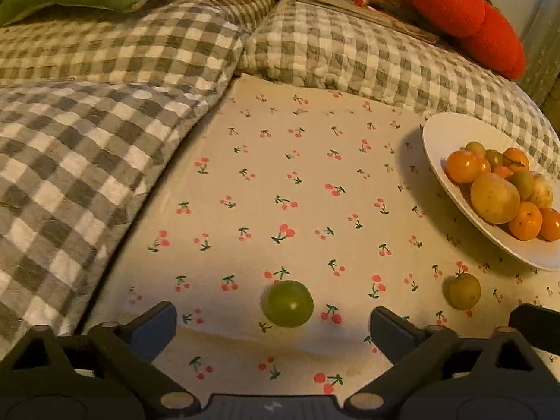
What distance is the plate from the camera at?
8.3 inches
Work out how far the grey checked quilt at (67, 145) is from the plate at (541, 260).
15.2 inches
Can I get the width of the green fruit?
1.2 inches
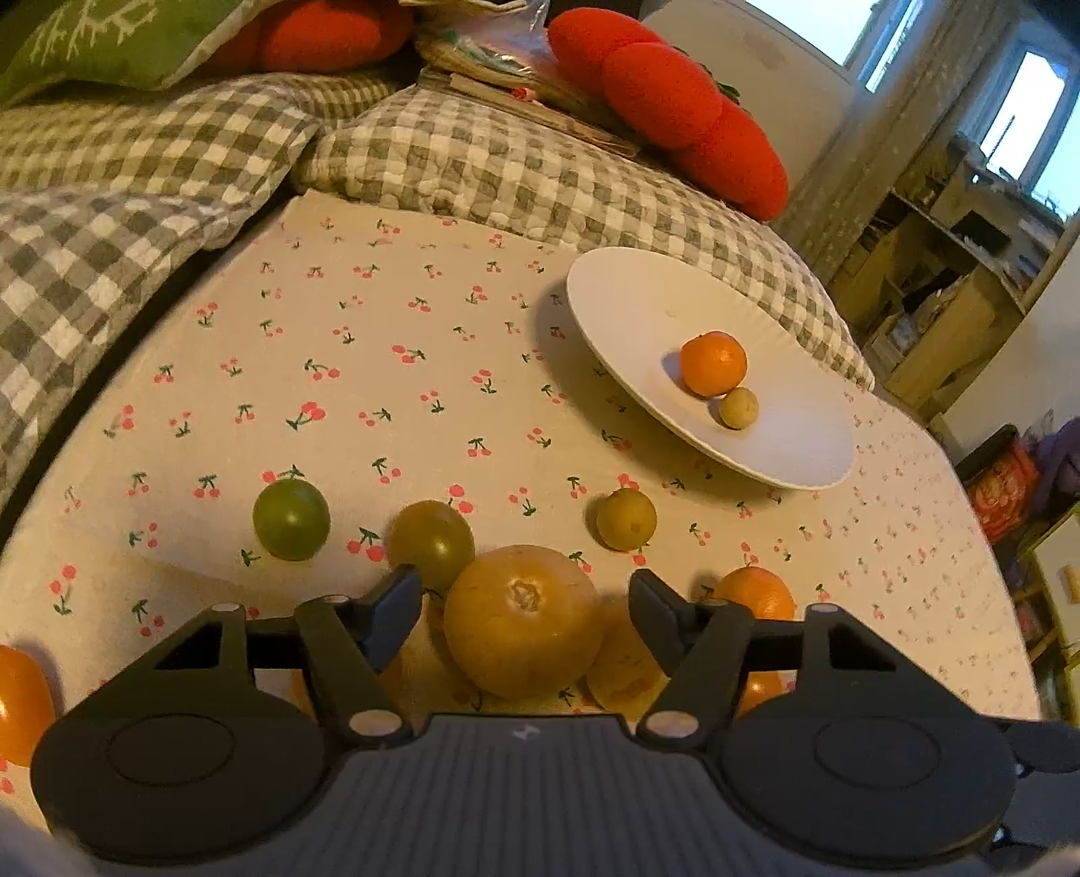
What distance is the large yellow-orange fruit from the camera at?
5.5 inches
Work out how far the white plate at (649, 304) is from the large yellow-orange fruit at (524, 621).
10.1 inches
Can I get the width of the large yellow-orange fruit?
2.0 inches
